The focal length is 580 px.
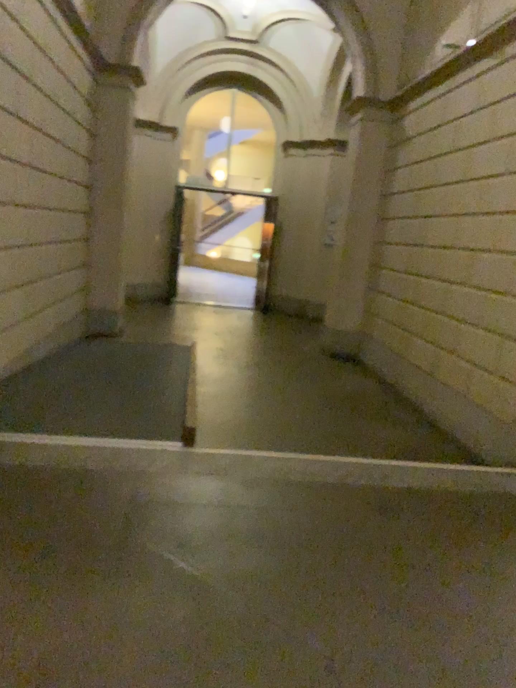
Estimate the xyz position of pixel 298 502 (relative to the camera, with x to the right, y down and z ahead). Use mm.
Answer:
(166, 666, 2314)

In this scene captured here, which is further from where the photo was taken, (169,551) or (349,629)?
(169,551)

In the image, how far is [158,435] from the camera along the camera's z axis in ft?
10.0

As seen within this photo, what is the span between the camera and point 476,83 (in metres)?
4.60

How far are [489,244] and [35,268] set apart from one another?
3392mm

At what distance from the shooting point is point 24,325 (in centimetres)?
425

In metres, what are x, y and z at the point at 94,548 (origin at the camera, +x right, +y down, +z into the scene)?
(-0.52, 0.68, 1.85)

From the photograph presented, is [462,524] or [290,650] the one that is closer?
[290,650]

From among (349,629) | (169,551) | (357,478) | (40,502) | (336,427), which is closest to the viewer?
(349,629)

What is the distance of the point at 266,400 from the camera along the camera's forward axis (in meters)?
4.99

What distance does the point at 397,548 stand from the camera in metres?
2.05

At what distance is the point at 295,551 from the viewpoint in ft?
6.43

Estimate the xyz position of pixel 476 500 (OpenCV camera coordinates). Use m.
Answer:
(0.96, 0.72, 2.54)

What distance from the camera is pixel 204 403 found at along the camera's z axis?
185 inches

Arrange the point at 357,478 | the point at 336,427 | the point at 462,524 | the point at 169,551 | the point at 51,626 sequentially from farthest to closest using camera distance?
the point at 336,427, the point at 357,478, the point at 462,524, the point at 169,551, the point at 51,626

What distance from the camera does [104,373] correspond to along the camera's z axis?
4.31 m

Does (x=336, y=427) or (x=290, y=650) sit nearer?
(x=290, y=650)

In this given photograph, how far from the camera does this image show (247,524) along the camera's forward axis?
2.10 metres

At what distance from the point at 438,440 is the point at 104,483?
294 cm

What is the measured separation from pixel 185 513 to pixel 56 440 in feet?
2.93

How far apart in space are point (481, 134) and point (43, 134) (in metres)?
3.34

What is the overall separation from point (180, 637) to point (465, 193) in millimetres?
4136

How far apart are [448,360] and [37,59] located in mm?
3860
